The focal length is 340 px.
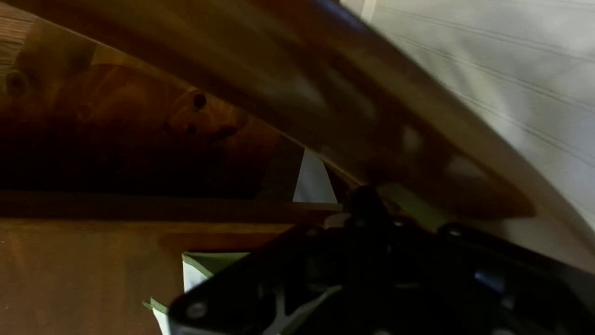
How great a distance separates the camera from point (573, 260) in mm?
163

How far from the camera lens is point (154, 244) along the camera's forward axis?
0.959 feet

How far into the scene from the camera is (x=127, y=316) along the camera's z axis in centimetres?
32.7

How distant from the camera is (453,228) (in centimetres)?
12.2

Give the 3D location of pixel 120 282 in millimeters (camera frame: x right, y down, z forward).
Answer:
(-160, 100, 304)

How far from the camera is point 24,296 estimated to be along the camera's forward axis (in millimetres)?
289

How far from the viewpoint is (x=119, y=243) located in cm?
28.4

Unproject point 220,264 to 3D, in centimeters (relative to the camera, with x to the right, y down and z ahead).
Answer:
(-7.0, 8.4, 30.1)

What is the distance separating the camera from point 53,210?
270mm

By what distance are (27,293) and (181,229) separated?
0.139m

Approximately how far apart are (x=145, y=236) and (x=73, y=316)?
113 millimetres

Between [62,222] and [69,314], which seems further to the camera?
[69,314]

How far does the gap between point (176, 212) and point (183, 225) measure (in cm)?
1.5

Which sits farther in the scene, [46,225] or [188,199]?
[188,199]

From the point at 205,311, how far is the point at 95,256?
0.827 ft

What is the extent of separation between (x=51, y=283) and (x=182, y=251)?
109 millimetres

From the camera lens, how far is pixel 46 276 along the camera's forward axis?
284mm

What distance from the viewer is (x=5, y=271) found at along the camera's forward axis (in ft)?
0.897

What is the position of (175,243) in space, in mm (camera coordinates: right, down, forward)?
(-108, 64, 297)

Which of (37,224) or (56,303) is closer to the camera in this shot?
(37,224)

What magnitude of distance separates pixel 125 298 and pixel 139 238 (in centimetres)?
7.4
